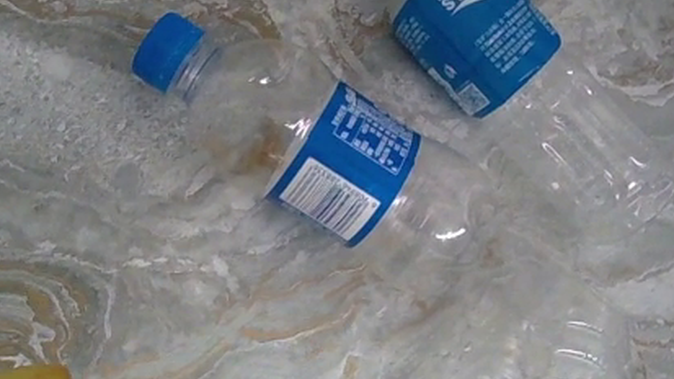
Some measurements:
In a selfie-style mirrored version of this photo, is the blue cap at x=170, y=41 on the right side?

yes

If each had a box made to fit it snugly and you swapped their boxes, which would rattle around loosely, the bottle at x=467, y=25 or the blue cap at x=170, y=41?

the blue cap

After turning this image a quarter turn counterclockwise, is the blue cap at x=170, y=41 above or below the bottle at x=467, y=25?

below

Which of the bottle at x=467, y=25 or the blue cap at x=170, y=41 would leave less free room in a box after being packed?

the bottle

